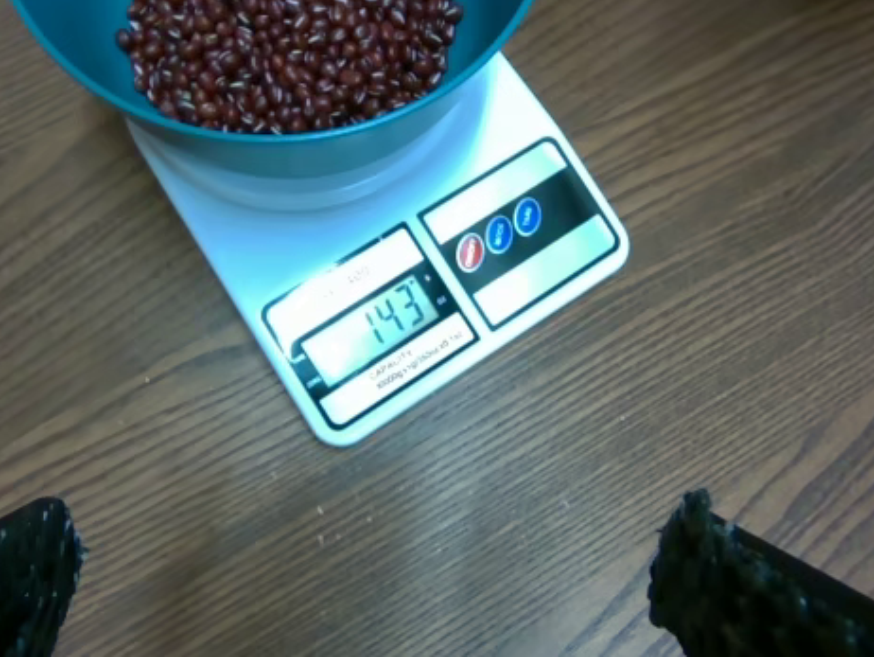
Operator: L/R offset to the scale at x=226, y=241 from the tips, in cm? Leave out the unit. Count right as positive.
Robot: -6.0
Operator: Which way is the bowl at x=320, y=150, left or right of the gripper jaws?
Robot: left
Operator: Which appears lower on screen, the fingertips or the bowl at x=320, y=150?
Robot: the fingertips
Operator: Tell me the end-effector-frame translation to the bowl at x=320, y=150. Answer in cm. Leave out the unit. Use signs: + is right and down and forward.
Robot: (-1.6, -3.8, 10.8)
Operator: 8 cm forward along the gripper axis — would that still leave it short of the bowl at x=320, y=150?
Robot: yes
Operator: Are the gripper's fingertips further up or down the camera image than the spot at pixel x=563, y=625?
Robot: up
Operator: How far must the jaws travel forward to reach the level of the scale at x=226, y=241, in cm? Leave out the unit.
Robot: 16.0
